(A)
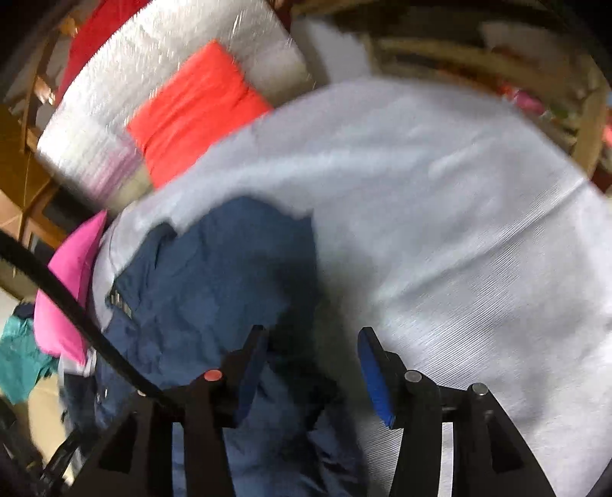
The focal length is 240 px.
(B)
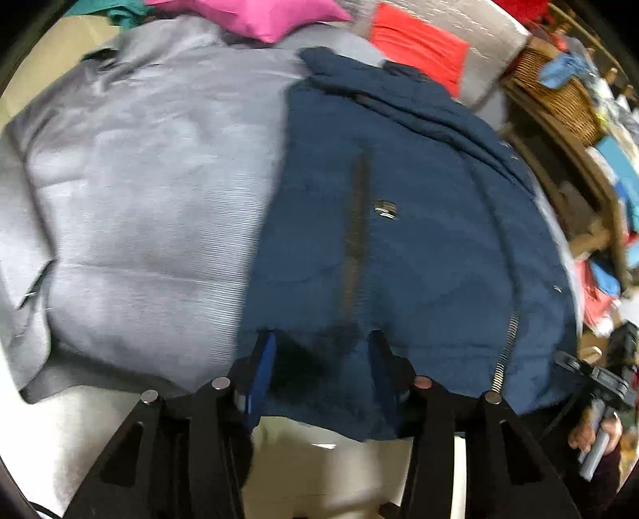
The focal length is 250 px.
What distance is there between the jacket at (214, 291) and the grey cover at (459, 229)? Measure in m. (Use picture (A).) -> 0.211 m
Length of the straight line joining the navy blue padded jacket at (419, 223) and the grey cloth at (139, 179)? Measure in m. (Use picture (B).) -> 0.210 m
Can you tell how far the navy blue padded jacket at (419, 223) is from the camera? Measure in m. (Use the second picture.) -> 0.157 m
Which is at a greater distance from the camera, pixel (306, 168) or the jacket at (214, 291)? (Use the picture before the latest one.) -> Pixel (306, 168)
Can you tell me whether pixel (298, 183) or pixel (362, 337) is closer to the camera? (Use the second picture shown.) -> Pixel (362, 337)
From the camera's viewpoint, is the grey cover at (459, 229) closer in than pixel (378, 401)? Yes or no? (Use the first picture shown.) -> No
